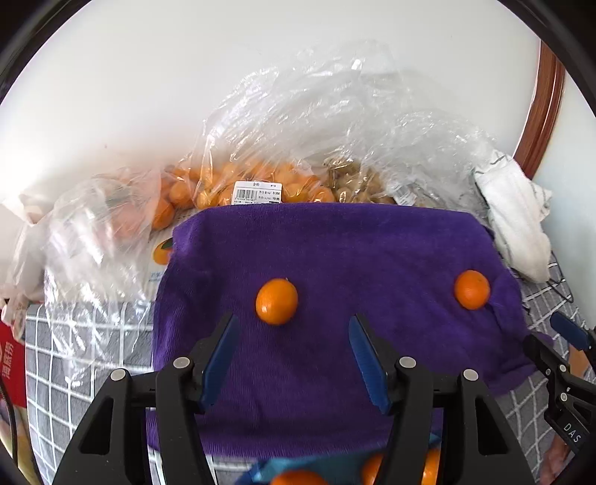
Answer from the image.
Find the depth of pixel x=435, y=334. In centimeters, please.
Around 17 cm
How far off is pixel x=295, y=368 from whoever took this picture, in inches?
Around 6 in
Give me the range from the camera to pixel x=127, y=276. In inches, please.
Around 7 in
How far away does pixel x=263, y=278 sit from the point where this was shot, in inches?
Around 8 in
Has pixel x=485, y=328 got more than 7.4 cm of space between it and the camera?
Yes
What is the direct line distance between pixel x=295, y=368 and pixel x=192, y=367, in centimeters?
Around 10 cm
